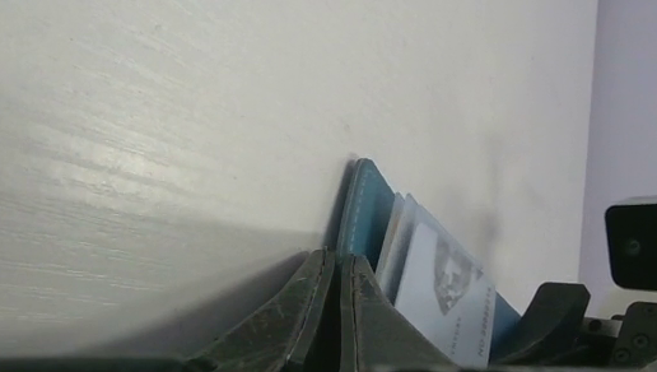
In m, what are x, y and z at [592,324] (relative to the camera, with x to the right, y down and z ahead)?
(0.120, 0.062, 0.240)

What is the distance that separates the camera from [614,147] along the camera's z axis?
2.466 feet

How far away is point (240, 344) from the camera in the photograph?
0.09 m

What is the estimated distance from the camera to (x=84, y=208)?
9.2 centimetres

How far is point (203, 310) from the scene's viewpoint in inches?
4.56

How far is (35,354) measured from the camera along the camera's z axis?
0.09 m

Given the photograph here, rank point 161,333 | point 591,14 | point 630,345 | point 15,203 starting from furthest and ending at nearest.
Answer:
point 591,14, point 630,345, point 161,333, point 15,203

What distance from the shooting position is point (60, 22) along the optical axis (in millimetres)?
87

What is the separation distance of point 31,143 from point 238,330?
0.140 feet

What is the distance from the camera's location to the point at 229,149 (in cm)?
12.1

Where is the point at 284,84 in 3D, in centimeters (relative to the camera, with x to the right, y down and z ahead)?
(-1.0, -2.5, 13.7)

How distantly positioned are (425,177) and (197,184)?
127 millimetres

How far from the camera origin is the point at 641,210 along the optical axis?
24.5 centimetres

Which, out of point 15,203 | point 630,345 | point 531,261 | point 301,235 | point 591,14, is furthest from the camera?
point 591,14

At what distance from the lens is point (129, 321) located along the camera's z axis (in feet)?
0.33

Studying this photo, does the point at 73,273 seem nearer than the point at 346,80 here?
Yes

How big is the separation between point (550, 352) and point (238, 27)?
178 millimetres

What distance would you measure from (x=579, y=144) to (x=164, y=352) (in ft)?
2.13

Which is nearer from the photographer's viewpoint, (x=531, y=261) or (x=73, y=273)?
(x=73, y=273)

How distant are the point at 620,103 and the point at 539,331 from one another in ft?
2.14

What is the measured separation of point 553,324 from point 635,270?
0.06m

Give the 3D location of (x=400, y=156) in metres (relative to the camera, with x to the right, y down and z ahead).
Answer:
(0.026, -0.011, 0.199)

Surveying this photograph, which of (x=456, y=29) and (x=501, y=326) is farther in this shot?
(x=456, y=29)
